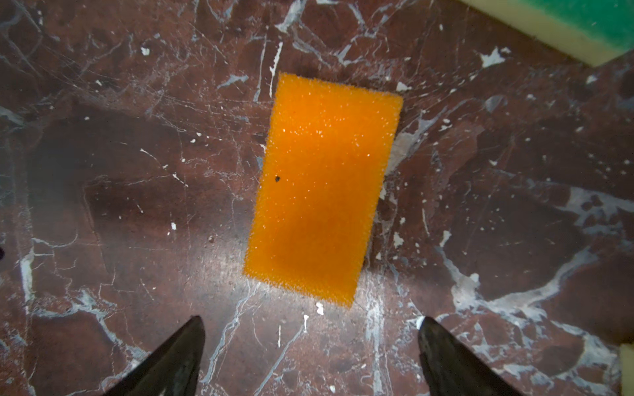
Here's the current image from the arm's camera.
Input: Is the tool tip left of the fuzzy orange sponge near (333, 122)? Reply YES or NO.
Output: YES.
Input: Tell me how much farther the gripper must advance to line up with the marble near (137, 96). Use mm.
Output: 106 mm.
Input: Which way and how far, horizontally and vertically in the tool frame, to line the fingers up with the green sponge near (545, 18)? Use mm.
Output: Right: 116 mm, up: 113 mm.
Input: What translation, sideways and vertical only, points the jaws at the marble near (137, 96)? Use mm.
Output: Left: 122 mm, up: 78 mm.
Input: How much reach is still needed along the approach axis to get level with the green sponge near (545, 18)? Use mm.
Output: 75 mm.
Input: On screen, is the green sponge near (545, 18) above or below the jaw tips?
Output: Above.
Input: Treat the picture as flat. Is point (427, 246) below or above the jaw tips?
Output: Above.
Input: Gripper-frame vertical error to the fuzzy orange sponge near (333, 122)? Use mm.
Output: Up: 69 mm.
